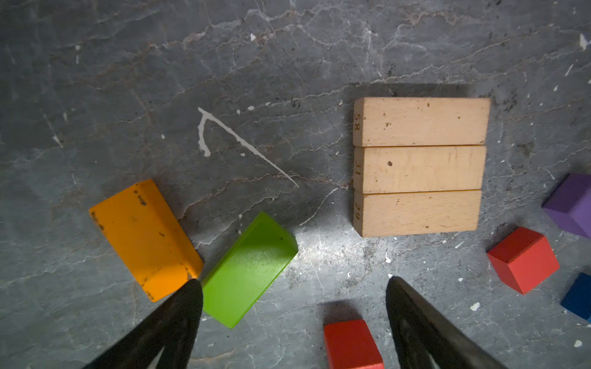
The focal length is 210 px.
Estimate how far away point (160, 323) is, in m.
0.069
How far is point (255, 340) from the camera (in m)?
0.142
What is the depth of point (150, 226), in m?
0.108
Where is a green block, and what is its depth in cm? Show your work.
Pixel: (263, 250)
Opposite edges: (210, 315), (282, 227)
Size in the image = √((282 - 210)² + (315 - 227)²) = 114 px
True size ≈ 6.3 cm
Distance from the camera = focal length × true size / size in the image = 210 × 6.3 / 114 = 11.6 cm
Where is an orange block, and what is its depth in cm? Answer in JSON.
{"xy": [134, 218], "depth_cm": 10.6}
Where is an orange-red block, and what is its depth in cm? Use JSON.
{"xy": [522, 258], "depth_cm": 13.6}
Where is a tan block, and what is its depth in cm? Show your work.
Pixel: (391, 121)
Opposite edges: (353, 122), (488, 122)
Size in the image = 488 - 353 = 135 px
True size ≈ 7.7 cm
Distance from the camera = focal length × true size / size in the image = 210 × 7.7 / 135 = 12.0 cm
